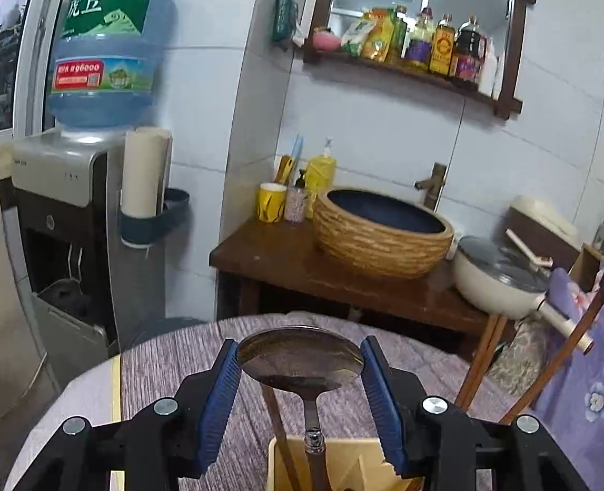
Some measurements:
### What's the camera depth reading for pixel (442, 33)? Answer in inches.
30.1

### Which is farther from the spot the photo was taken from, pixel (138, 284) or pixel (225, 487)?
pixel (138, 284)

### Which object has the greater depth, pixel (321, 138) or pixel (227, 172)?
pixel (321, 138)

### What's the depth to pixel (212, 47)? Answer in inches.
24.7

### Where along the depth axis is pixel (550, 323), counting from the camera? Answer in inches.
22.8

